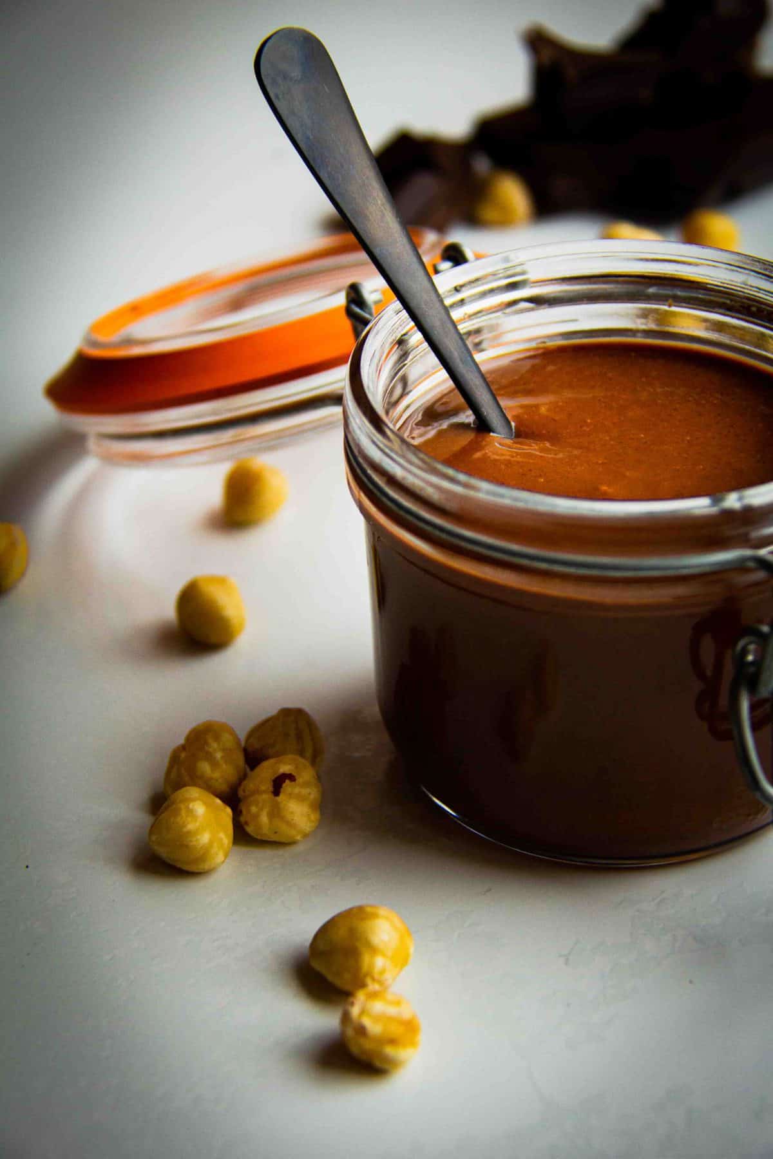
Is the broken chocolate piece at pixel 428,179 less than 700 mm away from where the picture was taken?
Answer:
Yes.
What distance is the jar lid from the camera at (millimeters)?
Answer:
About 386 mm.
Depth to the hazelnut at pixel 362,948, please. (Unit: millimeters)
Answer:
About 298 mm.
How far away from the viewer does the orange rubber seal sit (millimeters)?
Answer:
About 386 mm.
